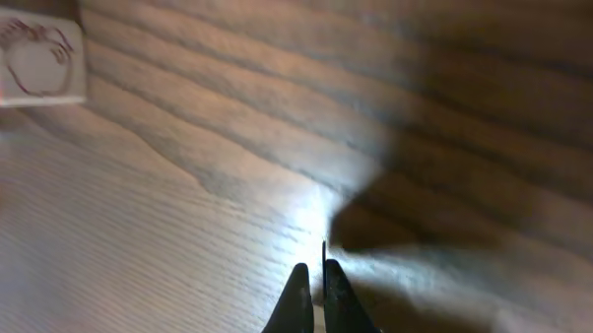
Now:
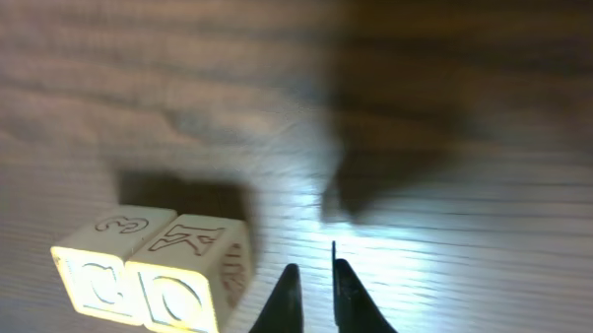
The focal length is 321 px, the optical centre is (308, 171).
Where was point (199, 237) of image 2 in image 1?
out of view
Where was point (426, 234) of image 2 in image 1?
out of view
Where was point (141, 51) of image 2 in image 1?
[426, 166]
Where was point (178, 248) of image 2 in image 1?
out of view
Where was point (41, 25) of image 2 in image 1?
[307, 97]
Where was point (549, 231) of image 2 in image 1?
out of view
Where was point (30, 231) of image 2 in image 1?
[163, 273]
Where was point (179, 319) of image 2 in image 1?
out of view
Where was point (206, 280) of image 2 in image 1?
out of view
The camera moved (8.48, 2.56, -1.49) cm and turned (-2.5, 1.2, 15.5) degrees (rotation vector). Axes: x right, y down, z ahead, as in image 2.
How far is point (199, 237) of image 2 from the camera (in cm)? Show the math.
In image 1: out of view, so can't triangulate
Depth ≈ 11.0 cm
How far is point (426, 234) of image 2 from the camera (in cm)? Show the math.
In image 1: out of view, so can't triangulate
Depth ≈ 10.4 cm
